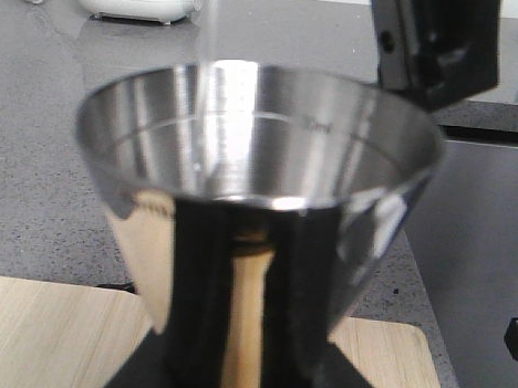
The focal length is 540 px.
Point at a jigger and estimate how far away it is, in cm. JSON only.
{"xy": [257, 186], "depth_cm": 10.6}
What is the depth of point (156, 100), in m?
0.094
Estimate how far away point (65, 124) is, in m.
0.569
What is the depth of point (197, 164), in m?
0.101
